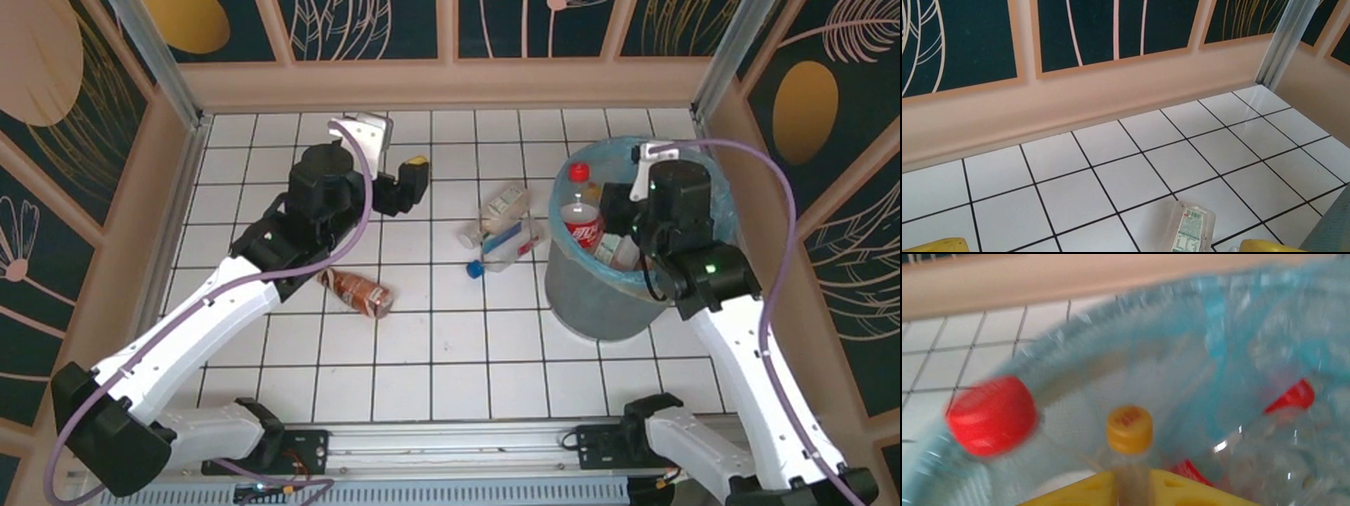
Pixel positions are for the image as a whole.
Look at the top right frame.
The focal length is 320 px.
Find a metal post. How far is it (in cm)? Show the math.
Position in the image: (1294, 16)
Endpoints: (1287, 4), (1311, 17)
Size in pixels = sqrt((1311 - 1287)**2 + (17 - 4)**2) = 27 px
Physical size ~ 5.8 cm
Distance = focal length * physical size / size in pixels = 320 * 5.8 / 27 = 68.7 cm
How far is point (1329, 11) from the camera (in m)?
0.659
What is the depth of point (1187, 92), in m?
0.739
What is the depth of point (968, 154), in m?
0.555
